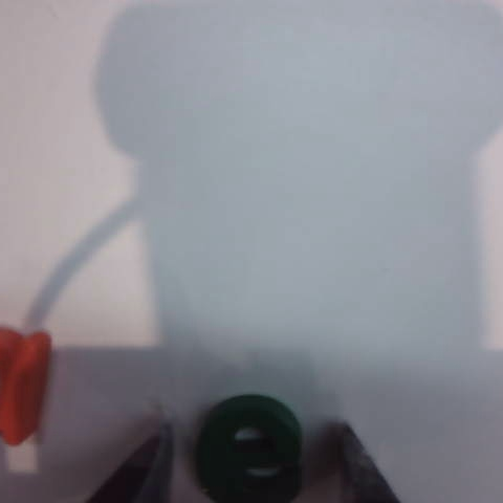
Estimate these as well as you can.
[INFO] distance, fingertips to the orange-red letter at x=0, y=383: 0.052 m
